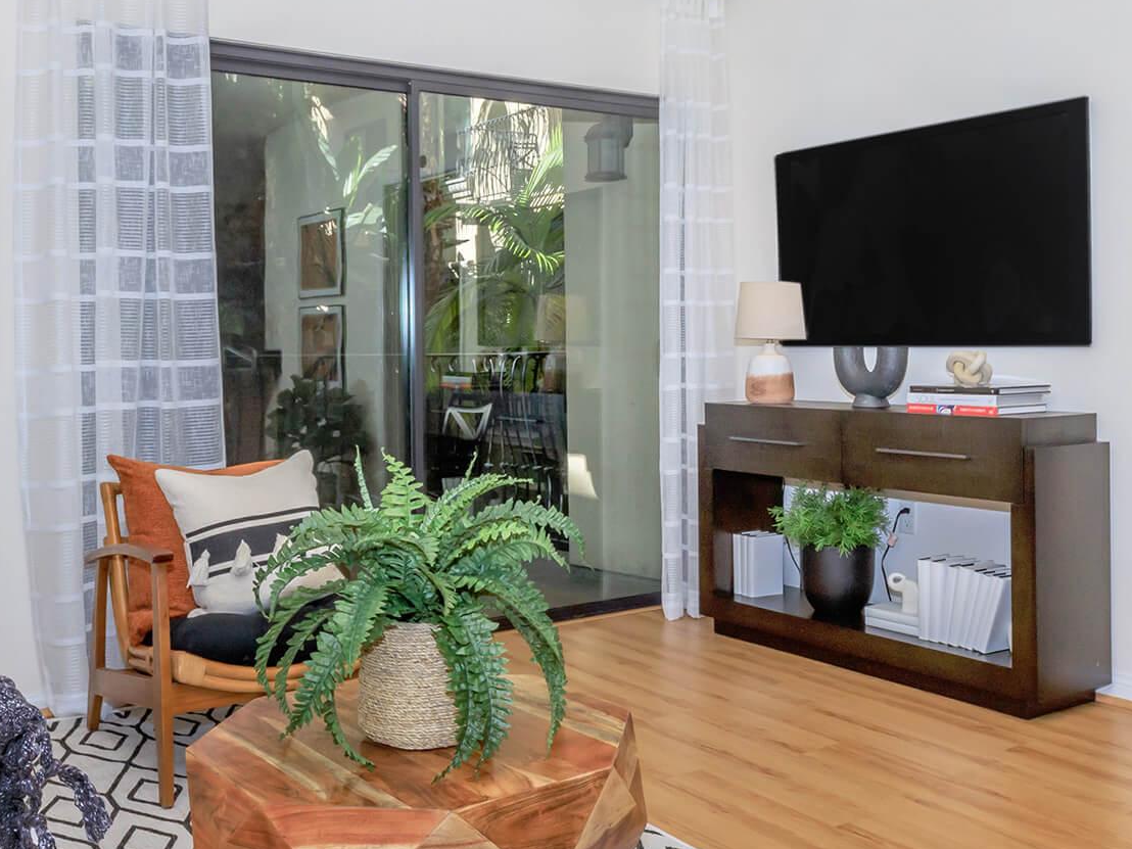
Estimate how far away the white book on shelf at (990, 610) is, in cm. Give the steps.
Opposite edges: (992, 566), (983, 653)
Real span ≈ 26.7 cm
Span in the image = √((992 − 983)² + (653 − 566)²) = 87 px
Focal length ≈ 1330 px
Depth = focal length × real span ÷ span in the image = 1330 × 26.7 ÷ 87 = 408.2 cm
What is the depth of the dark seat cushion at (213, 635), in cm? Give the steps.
Opposite edges: (170, 623), (269, 623)
Real span ≈ 23.6 cm
Span in the image = 269 − 170 = 99 px
Depth = focal length × real span ÷ span in the image = 1330 × 23.6 ÷ 99 = 317.1 cm
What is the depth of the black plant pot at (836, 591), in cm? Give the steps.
Opposite edges: (859, 545), (858, 628)
Real span ≈ 27.5 cm
Span in the image = √((859 − 858)² + (628 − 545)²) = 83 px
Depth = focal length × real span ÷ span in the image = 1330 × 27.5 ÷ 83 = 440.7 cm
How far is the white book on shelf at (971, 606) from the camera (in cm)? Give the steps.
Opposite edges: (976, 566), (962, 648)
Real span ≈ 25.3 cm
Span in the image = √((976 − 962)² + (648 − 566)²) = 83 px
Depth = focal length × real span ÷ span in the image = 1330 × 25.3 ÷ 83 = 405.4 cm
